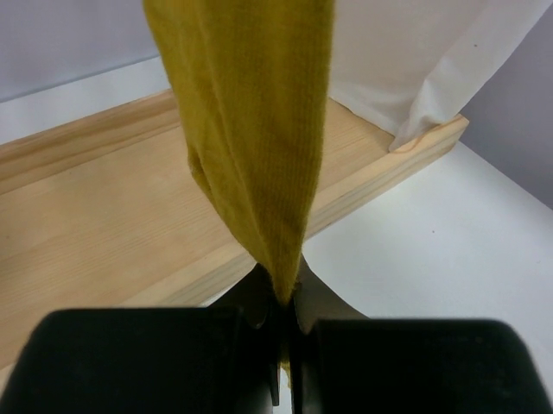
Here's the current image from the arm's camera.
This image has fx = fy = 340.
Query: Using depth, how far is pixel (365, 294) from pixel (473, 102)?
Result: ~31.9 cm.
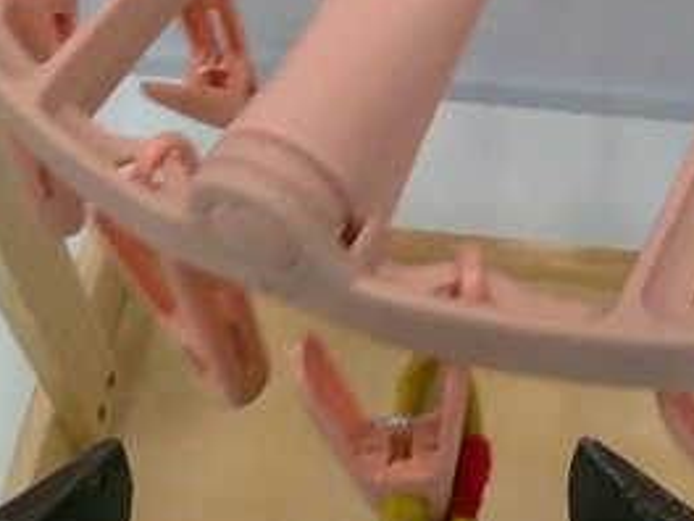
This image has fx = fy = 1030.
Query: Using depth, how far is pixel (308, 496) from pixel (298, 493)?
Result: ~0.6 cm.
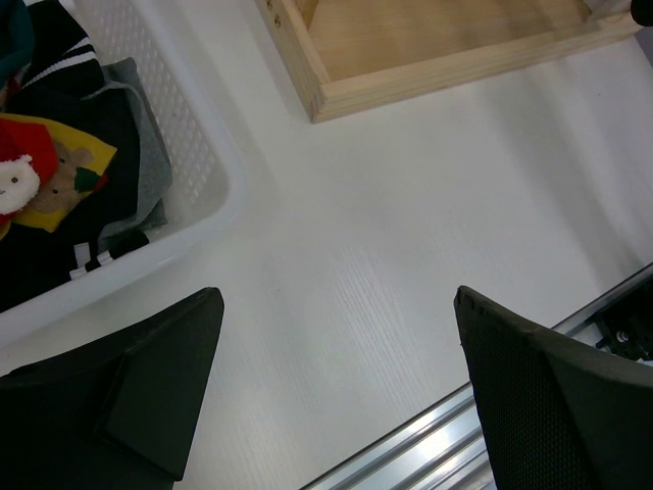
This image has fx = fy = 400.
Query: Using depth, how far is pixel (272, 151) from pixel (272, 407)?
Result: ~24.5 cm.
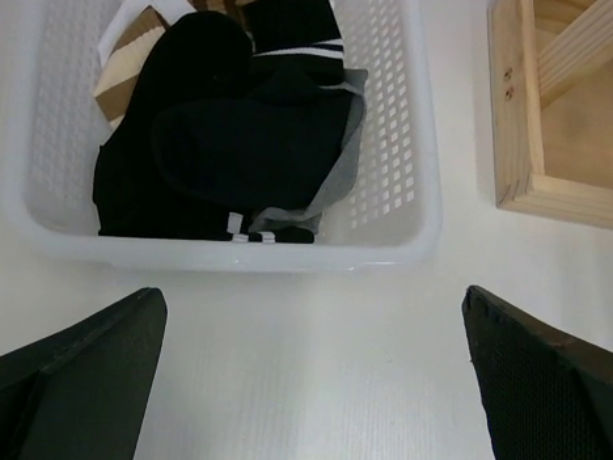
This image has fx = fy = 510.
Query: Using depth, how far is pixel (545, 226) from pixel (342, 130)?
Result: ~23.4 cm.
